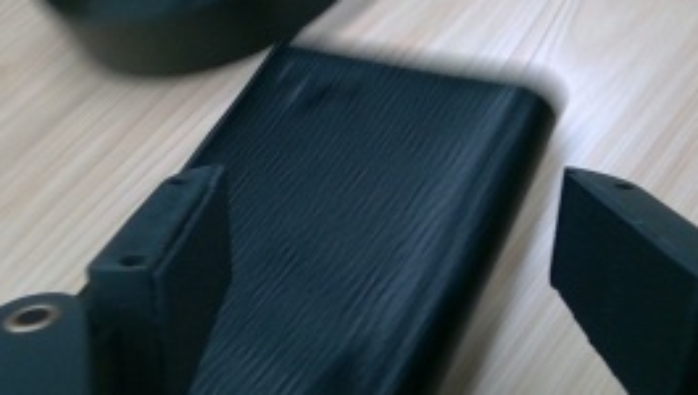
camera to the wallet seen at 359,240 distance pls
5.5 in

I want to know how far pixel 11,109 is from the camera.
9.6 in

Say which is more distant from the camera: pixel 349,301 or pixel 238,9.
pixel 238,9

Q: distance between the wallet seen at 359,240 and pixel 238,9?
4.3 in

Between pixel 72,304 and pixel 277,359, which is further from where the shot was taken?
pixel 277,359

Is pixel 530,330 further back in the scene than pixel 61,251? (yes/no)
no

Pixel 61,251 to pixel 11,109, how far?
3.7 in

